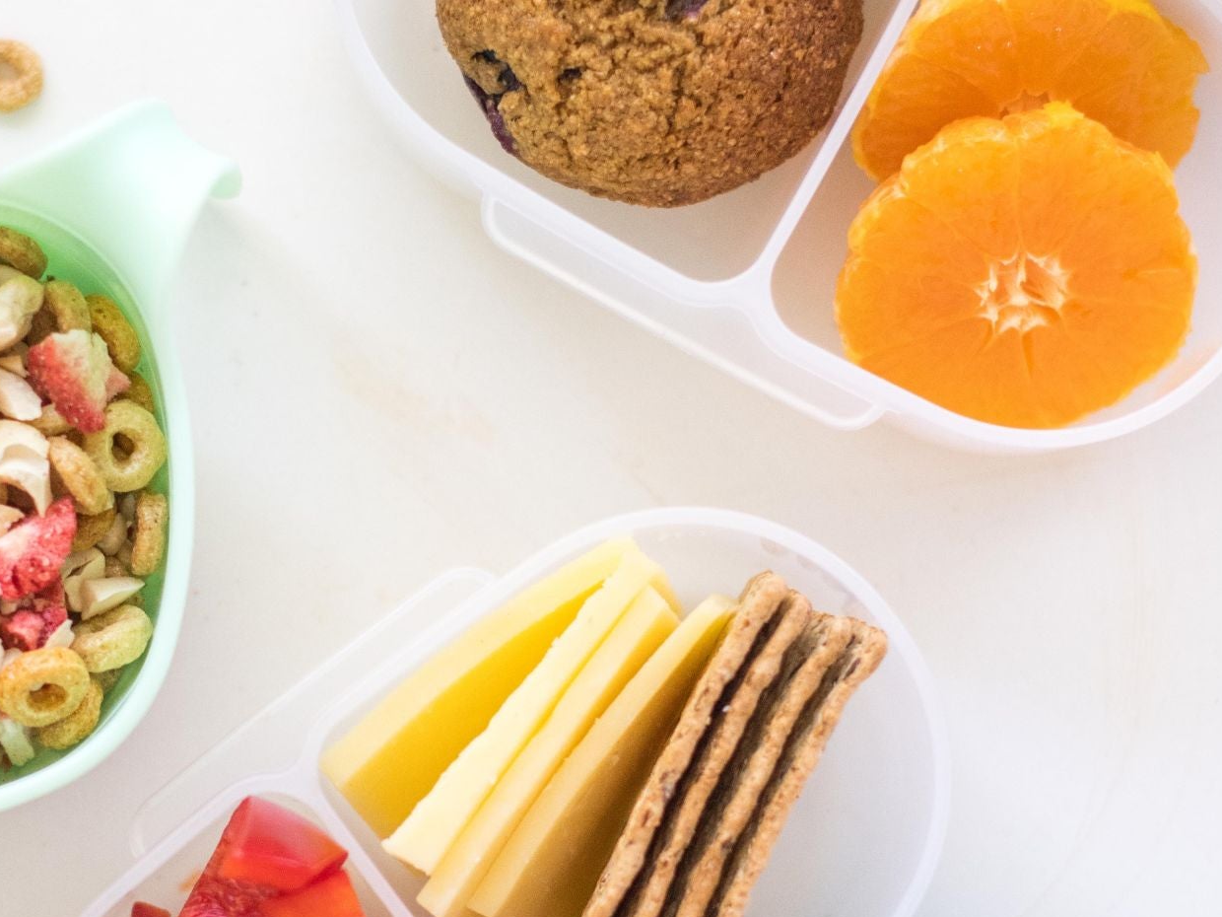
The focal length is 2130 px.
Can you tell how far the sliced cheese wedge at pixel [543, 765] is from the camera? Roughly 30.9 centimetres.
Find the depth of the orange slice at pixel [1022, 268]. The orange slice at pixel [1022, 268] sits about 31.1 centimetres away.
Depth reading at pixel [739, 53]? 30.9 centimetres or so.
